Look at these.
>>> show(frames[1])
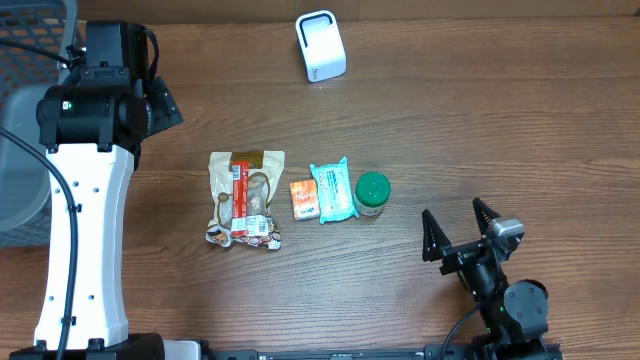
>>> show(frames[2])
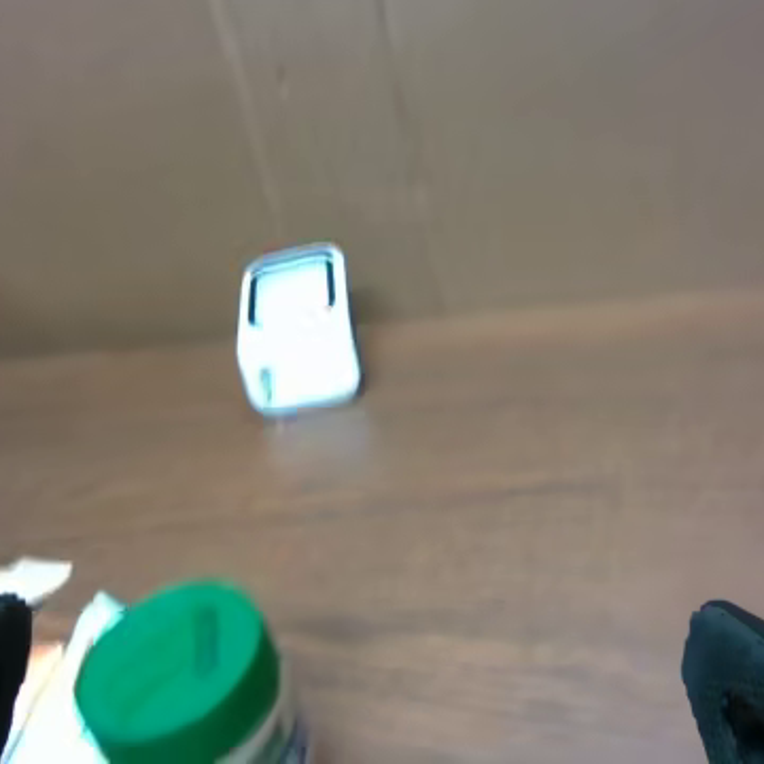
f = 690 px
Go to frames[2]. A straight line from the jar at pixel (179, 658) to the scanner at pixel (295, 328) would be 0.329 m long.
